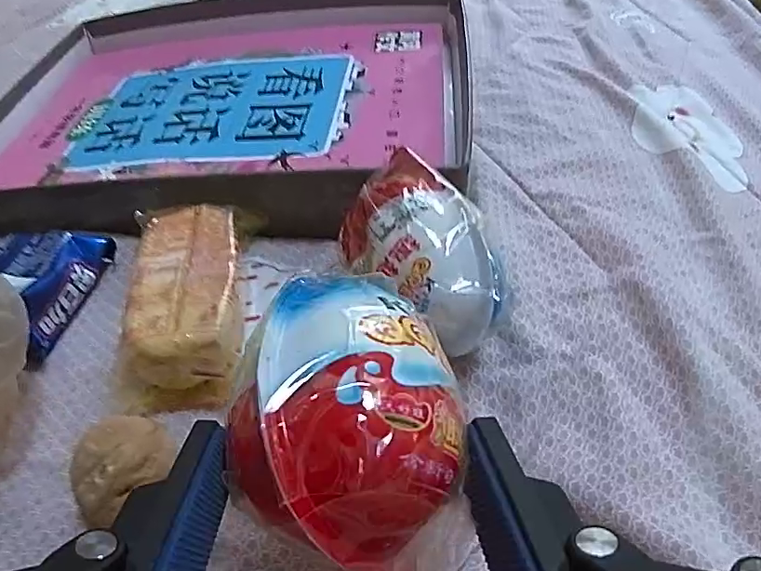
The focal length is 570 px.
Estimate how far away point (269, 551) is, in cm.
14.1
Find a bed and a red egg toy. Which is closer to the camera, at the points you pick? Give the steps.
Bed: at (680, 287), depth: about 18.5 cm
Red egg toy: at (350, 427), depth: about 9.4 cm
Comparison: 9.4 < 18.5
Closer: red egg toy
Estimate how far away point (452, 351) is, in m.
0.166
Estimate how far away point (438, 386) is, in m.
0.106
